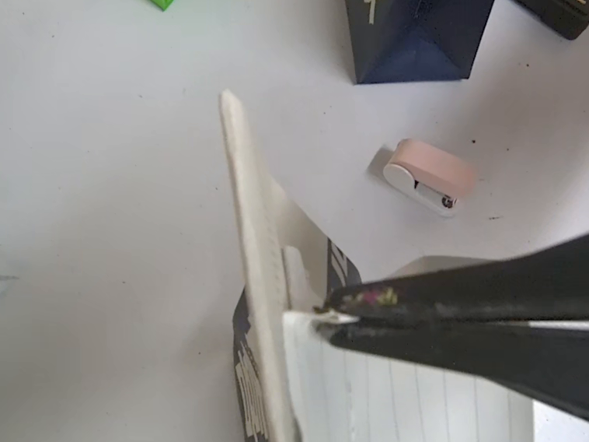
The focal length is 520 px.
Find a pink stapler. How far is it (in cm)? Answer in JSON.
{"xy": [428, 175], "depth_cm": 37.5}
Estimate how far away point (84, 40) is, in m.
0.409
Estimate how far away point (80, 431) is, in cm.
31.6
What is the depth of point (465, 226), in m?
0.399
